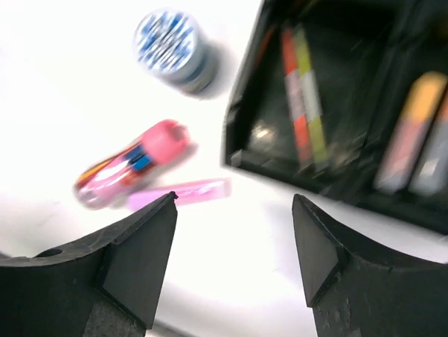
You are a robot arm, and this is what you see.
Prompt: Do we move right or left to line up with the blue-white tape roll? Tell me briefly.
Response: The blue-white tape roll? left.

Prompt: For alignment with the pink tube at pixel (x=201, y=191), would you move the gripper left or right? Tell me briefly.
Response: Left, I think.

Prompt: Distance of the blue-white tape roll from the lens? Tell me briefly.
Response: About 10.6 inches.

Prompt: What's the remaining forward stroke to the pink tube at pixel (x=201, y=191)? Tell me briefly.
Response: 4.1 inches from the fingertips.

